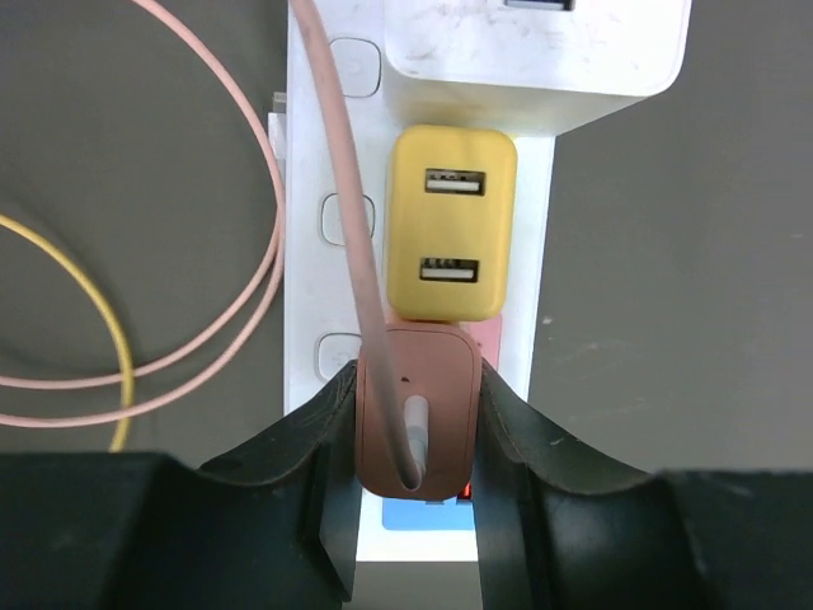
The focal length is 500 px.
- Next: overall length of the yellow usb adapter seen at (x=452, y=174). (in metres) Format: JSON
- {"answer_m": 0.041}
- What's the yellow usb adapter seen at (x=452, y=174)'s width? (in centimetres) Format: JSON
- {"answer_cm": 2.6}
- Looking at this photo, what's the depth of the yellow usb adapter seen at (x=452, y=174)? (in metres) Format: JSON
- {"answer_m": 0.102}
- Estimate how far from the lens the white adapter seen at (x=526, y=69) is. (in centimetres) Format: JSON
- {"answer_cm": 8.8}
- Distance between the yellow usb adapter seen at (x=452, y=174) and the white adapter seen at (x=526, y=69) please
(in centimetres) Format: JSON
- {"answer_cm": 2.4}
